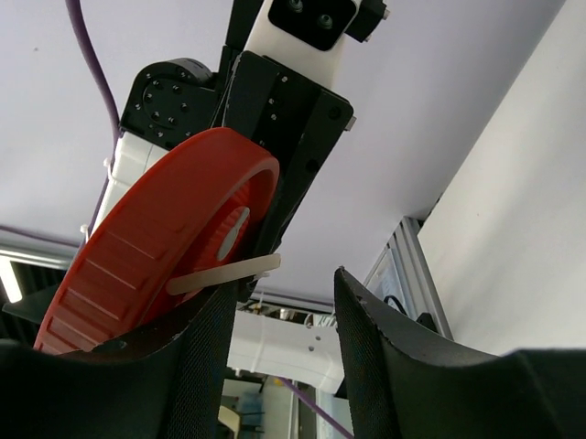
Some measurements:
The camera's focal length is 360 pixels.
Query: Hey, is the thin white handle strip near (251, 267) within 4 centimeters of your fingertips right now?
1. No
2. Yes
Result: 2
